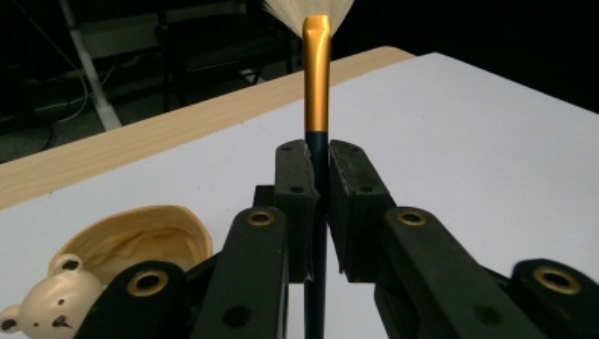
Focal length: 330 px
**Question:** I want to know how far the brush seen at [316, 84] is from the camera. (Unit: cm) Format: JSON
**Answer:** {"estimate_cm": 9.4}

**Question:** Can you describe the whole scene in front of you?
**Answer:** My black gripper is holding a brush upright, with a dark handle, a gold-coloured collar and pale bristles. A cream-coloured dish with an animal's face sits to the left on a white tabletop with a wood-coloured edge. The background is dark, with a chair and a pale pole behind the table.

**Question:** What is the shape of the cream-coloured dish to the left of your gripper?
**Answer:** It is shaped like a bear, with a small bear's head beside a rounded bowl.

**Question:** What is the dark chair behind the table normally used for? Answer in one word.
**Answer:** Sitting

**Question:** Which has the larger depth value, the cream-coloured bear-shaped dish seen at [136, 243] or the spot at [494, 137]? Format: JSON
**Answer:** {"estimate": "spot at [494, 137]"}

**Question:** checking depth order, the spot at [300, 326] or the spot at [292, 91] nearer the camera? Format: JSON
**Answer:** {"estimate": "spot at [300, 326]"}

